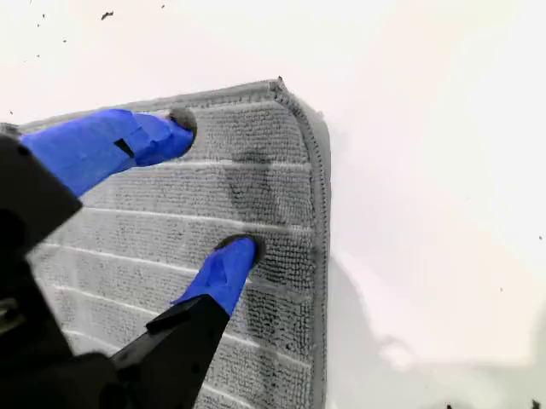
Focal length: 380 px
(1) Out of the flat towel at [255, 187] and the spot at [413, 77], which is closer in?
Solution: the spot at [413, 77]
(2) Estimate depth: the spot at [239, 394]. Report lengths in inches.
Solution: 6.3 inches
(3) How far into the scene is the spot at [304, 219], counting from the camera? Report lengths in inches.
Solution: 5.4 inches
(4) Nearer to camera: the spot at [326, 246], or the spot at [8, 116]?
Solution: the spot at [326, 246]
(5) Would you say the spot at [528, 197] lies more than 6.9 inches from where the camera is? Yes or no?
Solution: no
